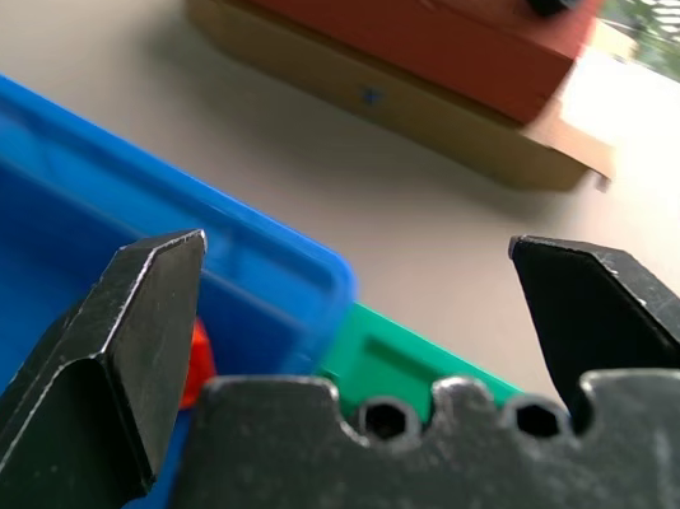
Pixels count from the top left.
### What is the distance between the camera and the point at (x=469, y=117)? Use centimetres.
30 cm

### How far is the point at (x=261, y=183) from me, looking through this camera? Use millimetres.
288 mm

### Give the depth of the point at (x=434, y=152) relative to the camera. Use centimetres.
33 cm

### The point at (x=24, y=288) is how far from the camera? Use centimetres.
22 cm

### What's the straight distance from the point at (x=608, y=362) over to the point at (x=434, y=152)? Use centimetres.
28 cm

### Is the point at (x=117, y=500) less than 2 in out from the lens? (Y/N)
N

